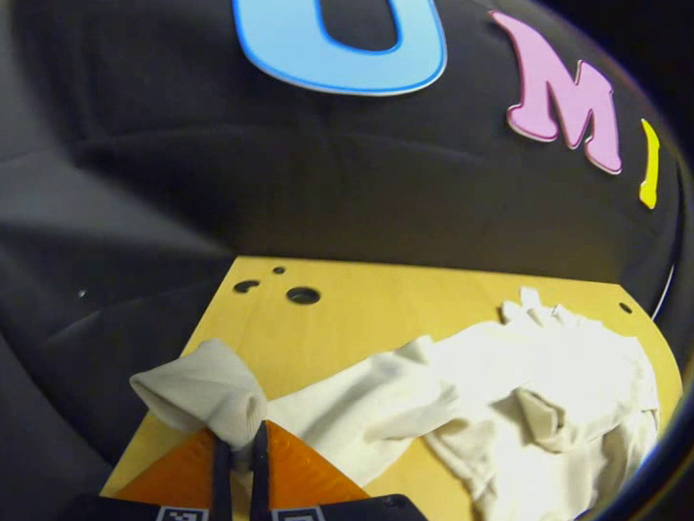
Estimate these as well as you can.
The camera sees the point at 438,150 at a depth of 17.9 inches.
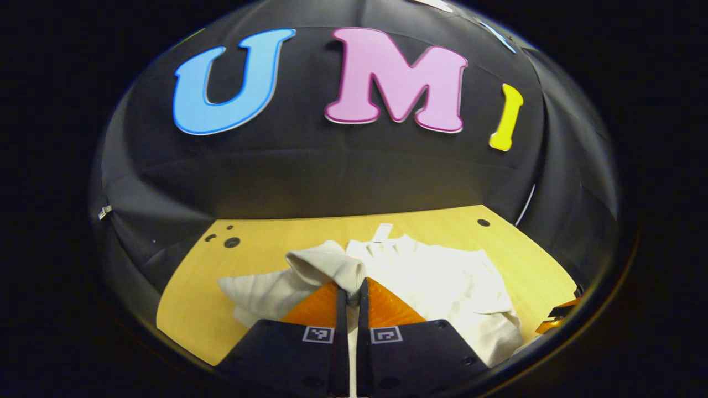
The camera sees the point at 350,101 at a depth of 12.9 inches.
